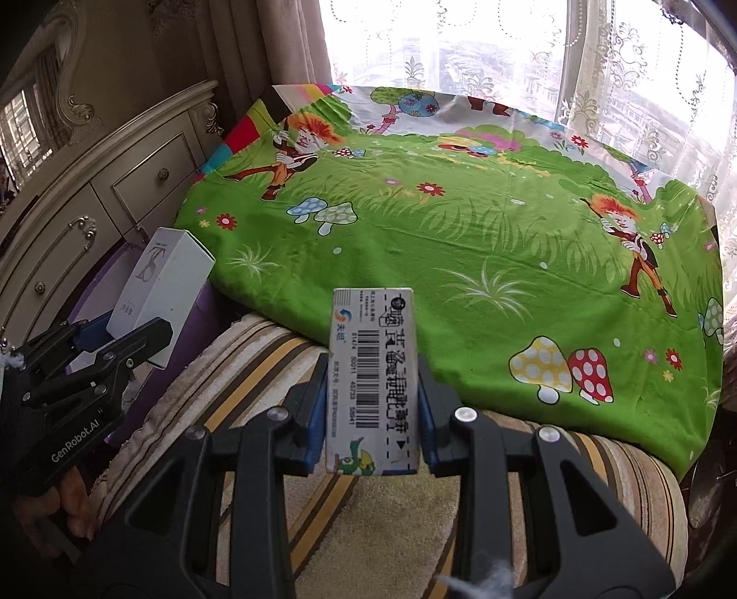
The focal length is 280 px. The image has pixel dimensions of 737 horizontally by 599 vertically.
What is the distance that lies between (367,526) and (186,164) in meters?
0.717

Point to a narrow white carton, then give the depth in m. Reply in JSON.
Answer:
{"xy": [372, 378], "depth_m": 0.096}

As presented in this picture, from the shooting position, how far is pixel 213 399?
0.519 feet

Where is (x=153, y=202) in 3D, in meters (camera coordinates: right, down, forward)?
(-0.471, -0.180, 0.455)

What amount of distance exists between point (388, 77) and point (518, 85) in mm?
335

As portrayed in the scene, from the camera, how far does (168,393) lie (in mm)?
168

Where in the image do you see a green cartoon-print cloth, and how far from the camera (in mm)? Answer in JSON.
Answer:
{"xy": [461, 240], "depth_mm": 306}

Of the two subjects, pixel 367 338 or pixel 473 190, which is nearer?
pixel 367 338

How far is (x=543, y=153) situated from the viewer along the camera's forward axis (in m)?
0.459

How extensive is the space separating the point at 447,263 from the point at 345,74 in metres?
0.672

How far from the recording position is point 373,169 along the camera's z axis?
425 millimetres

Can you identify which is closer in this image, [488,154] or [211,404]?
[211,404]

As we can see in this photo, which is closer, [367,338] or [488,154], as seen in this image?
[367,338]

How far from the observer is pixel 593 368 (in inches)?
7.60

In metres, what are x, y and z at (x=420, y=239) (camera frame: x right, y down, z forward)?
(0.053, -0.052, 0.311)

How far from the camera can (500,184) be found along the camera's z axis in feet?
1.263

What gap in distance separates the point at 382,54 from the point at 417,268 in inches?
25.35

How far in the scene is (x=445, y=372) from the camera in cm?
20.5

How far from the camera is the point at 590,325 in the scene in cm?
22.0

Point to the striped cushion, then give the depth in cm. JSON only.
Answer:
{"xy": [258, 369], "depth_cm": 18.6}
